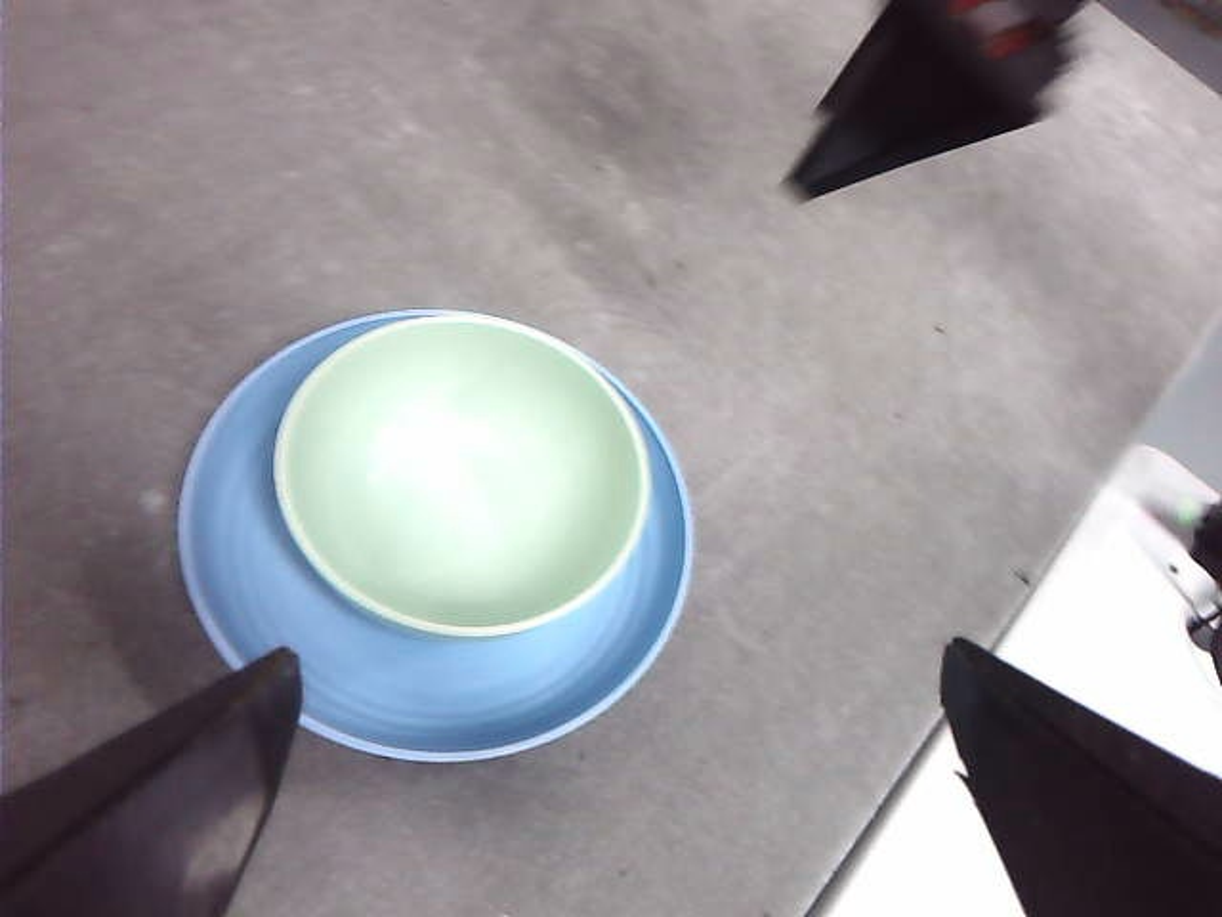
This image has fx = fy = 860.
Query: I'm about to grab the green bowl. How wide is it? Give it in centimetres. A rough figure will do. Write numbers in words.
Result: Fifteen centimetres
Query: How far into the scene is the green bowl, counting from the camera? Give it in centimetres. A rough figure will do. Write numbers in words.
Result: Thirty-eight centimetres
